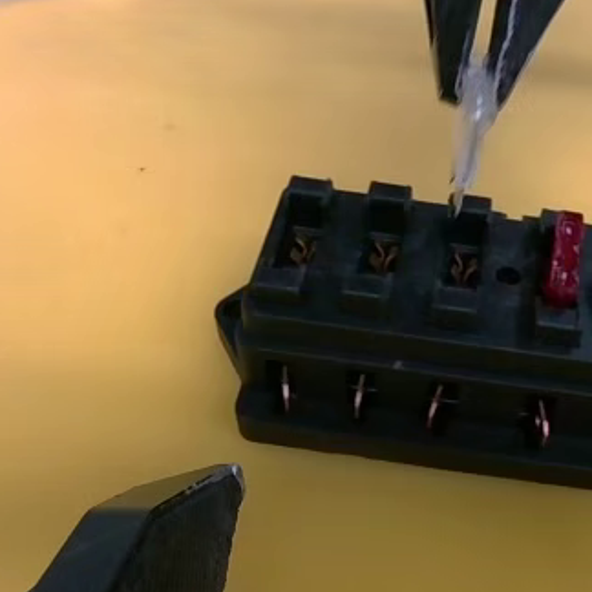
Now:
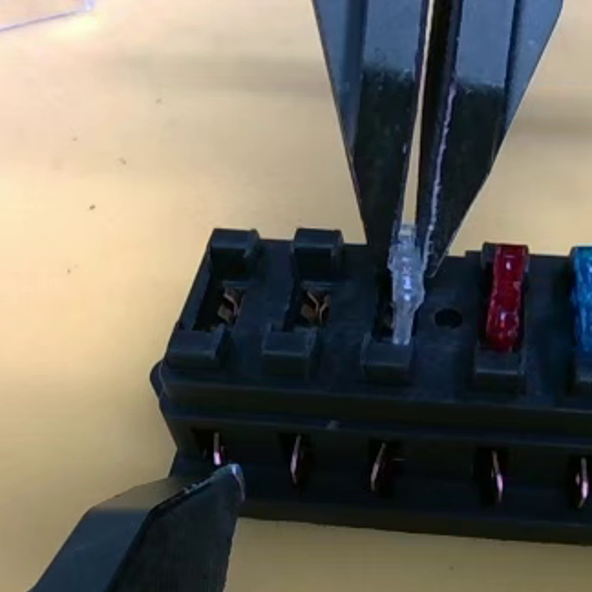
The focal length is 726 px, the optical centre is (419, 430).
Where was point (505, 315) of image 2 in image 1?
[566, 274]
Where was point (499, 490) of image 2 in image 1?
[544, 436]
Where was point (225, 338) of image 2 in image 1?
[306, 277]
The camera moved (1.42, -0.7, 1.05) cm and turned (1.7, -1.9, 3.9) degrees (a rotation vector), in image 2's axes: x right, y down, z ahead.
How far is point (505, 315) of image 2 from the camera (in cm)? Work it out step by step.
In image 1: (566, 274)
Lens distortion: small
With the camera's turn undone = (566, 274) rotated by (-1.7, 1.9, -3.9) degrees = (580, 285)
Shift in x = 580 - 505 = 75 px
Pixels from centre = 580 - 419 = 161 px
Depth = (focal length · move right - pixels from centre · move ahead) / shift = (726 · 1.42 - 161 · 1.05) / 75 = (1030.92 - 169.05) / 75 = 861.87 / 75 = 11.5 cm
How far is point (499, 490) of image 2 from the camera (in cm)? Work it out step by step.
In image 1: (544, 436)
Lens distortion: small
With the camera's turn undone = (544, 436) rotated by (-1.7, 1.9, -3.9) degrees = (570, 448)
Shift in x = 570 - 499 = 71 px
Pixels from centre = 570 - 419 = 151 px
Depth = (focal length · move right - pixels from centre · move ahead) / shift = (726 · 1.42 - 151 · 1.05) / 71 = (1030.92 - 158.55) / 71 = 872.37 / 71 = 12.3 cm
